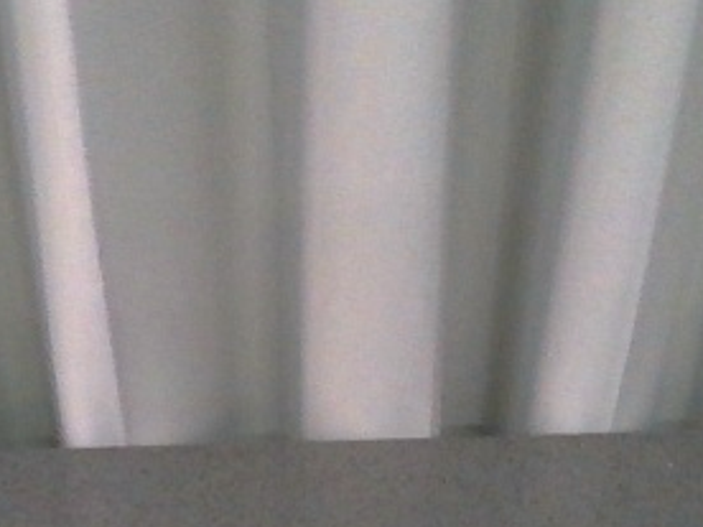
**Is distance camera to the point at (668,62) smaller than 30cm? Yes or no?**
No

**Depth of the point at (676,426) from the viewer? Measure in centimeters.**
73.8cm

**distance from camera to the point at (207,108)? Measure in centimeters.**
59.7cm

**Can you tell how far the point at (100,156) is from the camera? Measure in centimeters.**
57.1cm

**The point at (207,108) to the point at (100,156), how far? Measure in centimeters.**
6.9cm

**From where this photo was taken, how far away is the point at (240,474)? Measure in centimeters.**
62.5cm

